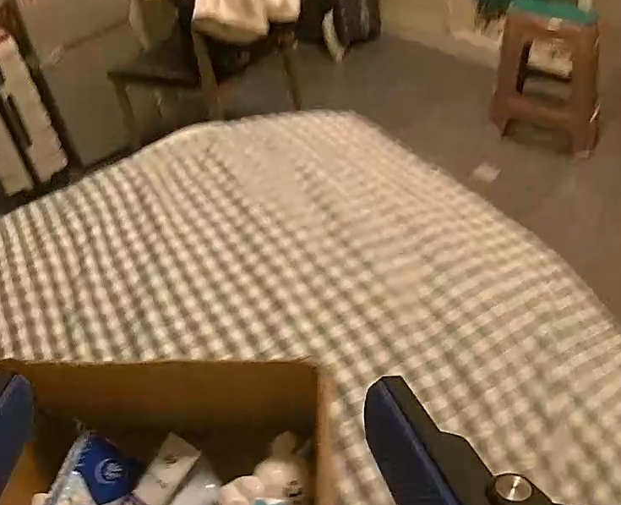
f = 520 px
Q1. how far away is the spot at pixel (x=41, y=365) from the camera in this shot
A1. 0.313 meters or so.

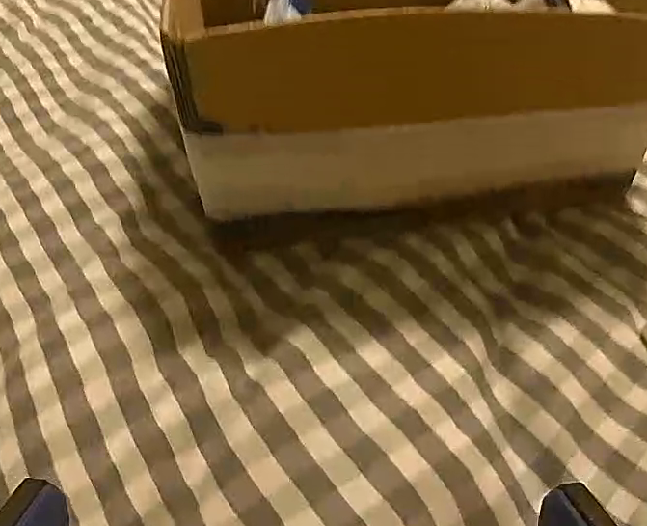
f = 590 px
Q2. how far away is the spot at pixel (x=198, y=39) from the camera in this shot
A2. 0.182 meters or so.

